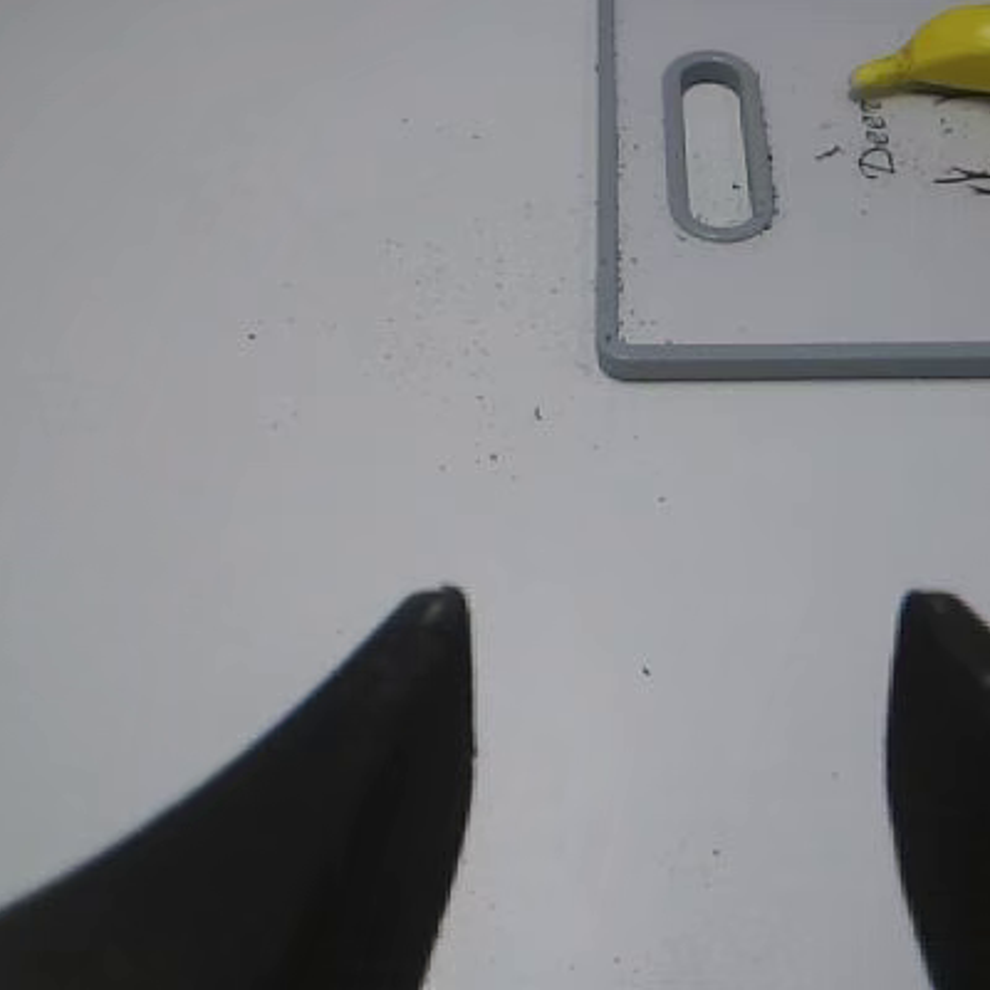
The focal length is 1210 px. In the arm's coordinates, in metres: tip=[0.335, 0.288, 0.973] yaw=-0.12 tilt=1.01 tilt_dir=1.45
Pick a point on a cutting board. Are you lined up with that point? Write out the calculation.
Cutting board: pixel (904, 233)
Going straight down, the gripper lands: below the image
Error right in the image ≈ 0.088 m
Error up in the image ≈ 0.269 m
Image right, in the arm's axes = (cos(yaw), sin(yaw)) = (cos(-0.12), sin(-0.12)) = (0.993, -0.120)
Image up, in the arm's axes = (-sin(yaw), cos(yaw)) = (0.120, 0.993)
Move = error right × image right + error up × image up = 0.088 × (0.993, -0.120) + 0.269 × (0.120, 0.993) = (0.120, 0.257) m
New position = tip + move = (0.335, 0.288) + (0.120, 0.257) = (0.455, 0.545) m
Distance to move = √(0.120² + 0.257²) = 0.284 m
Lined up (within 0.02 m)? 0.284 ≥ 0.02, so no
